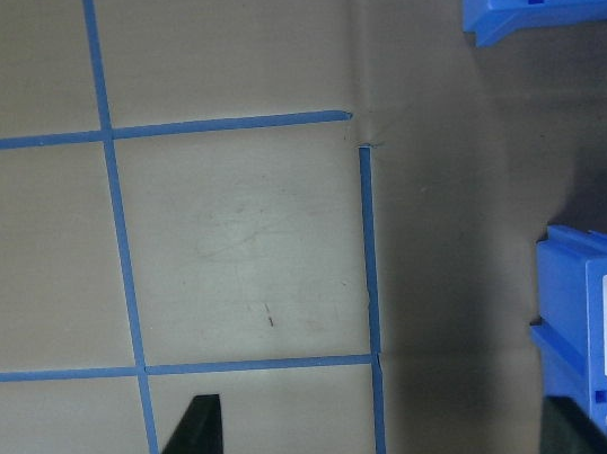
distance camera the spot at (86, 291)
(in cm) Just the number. 52.9
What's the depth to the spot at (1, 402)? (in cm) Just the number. 55.9
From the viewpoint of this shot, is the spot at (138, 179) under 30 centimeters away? No.
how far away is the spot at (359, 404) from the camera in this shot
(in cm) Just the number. 51.9
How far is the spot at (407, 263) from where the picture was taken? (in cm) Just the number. 49.2
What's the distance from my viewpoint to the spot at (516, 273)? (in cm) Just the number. 48.3
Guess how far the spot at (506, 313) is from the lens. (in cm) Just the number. 49.0
